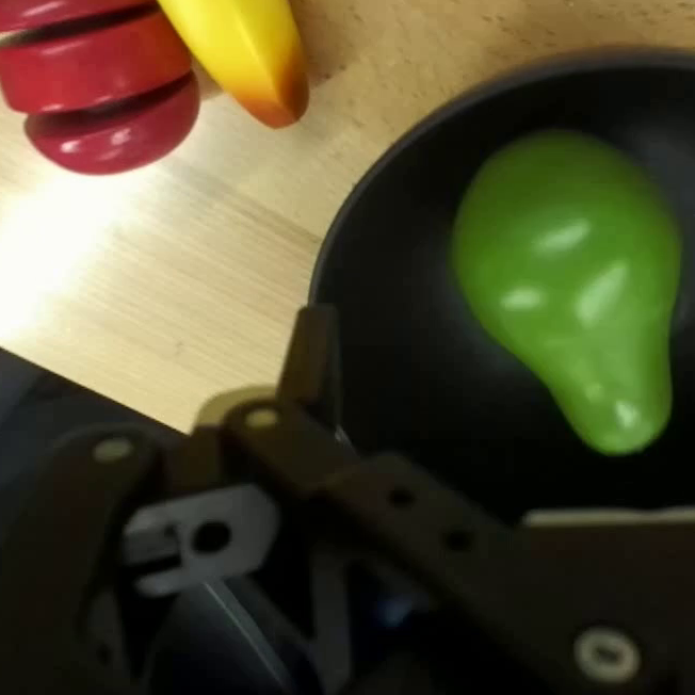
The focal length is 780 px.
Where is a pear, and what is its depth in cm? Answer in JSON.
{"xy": [566, 237], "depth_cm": 20.1}
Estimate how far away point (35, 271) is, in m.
0.31
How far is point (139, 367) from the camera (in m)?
0.33
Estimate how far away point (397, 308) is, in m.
0.26
